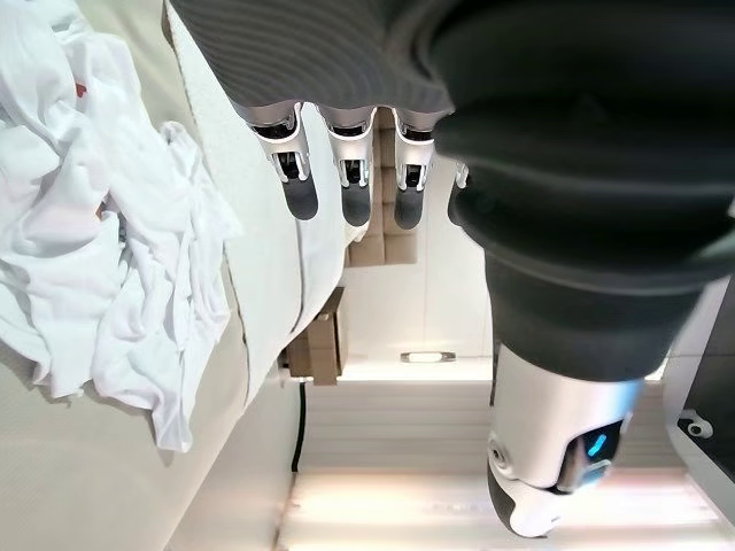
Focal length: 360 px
The camera depth at the spot at <265, 186> is 66.7 cm.
Of the spot at <478, 239> and the spot at <187, 206>, the one sitting further away is the spot at <187, 206>.
The picture puts the spot at <542, 382> at a depth of 6.3 cm.
In this image, the depth of the spot at <397, 75> is roughly 7.2 cm.
Going straight from the spot at <187, 206> to the spot at <542, 382> covers 40.5 cm.
Measured from the camera, the spot at <145, 138> is 32.1 cm away.
Along the camera's viewing axis, the spot at <219, 218> is 45.5 cm out.
